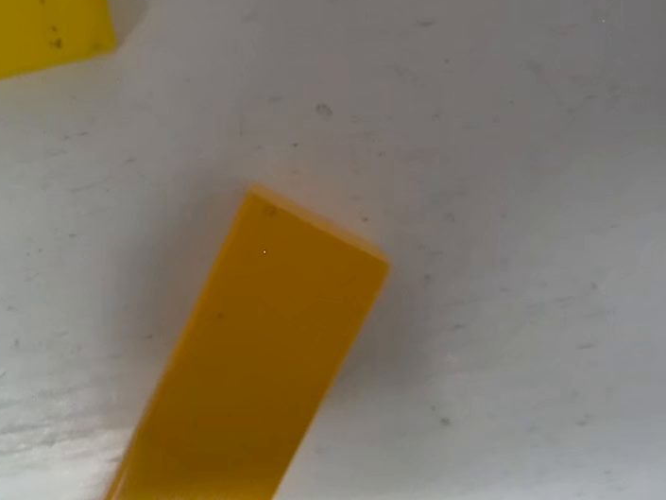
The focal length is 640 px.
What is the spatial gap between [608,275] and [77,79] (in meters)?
0.11

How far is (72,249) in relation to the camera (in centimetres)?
12.4

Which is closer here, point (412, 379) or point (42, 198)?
point (42, 198)

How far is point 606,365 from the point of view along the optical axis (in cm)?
14.6

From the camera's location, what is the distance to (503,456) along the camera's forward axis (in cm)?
14.7

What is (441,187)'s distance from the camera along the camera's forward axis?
5.25 inches

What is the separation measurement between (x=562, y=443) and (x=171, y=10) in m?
0.12

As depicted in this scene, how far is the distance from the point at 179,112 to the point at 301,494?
0.08 meters

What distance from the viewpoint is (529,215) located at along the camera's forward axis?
0.14m

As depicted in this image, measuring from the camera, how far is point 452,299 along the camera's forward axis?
138 mm

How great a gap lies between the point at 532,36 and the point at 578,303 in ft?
0.17

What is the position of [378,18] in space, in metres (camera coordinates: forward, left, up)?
(0.124, -0.008, 0.042)

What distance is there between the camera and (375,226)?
13.3cm

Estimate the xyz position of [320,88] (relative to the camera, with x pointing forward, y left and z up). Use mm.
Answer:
(125, 3, 30)

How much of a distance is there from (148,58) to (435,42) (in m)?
0.06

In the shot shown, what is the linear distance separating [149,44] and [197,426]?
2.71 inches

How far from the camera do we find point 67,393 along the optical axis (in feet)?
0.43

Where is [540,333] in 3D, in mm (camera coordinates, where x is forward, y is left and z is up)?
(143, -41, -15)

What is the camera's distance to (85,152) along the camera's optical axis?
0.12 metres
